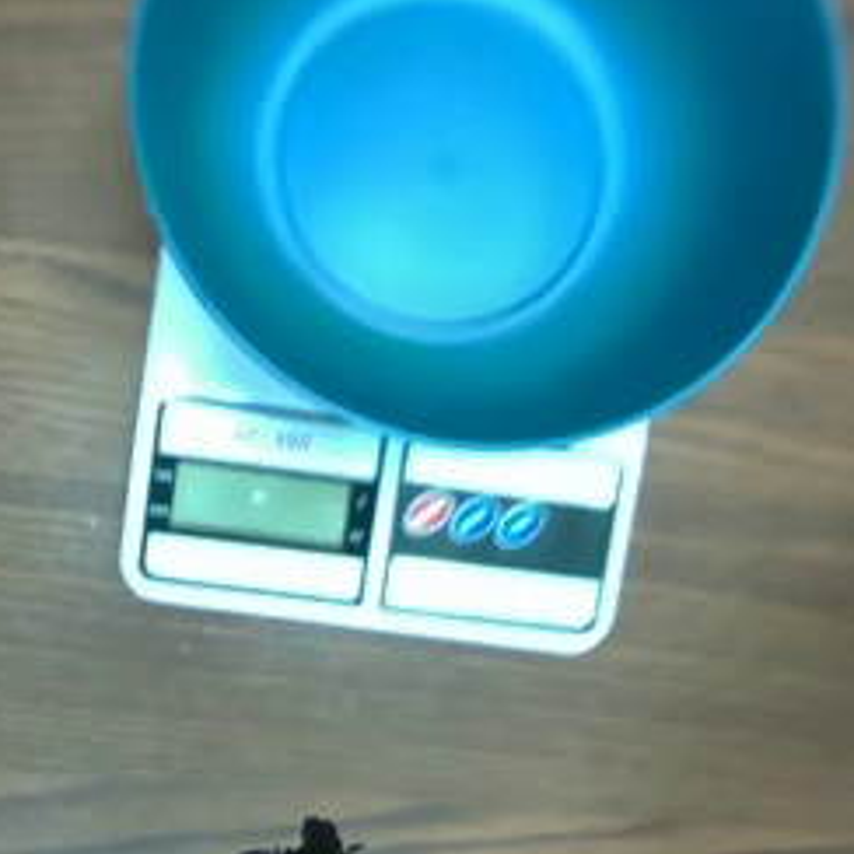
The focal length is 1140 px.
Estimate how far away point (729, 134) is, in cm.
30.3
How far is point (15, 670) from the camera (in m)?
0.35
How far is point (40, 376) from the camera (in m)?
0.35
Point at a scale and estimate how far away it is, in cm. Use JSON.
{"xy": [327, 523], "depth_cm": 34.4}
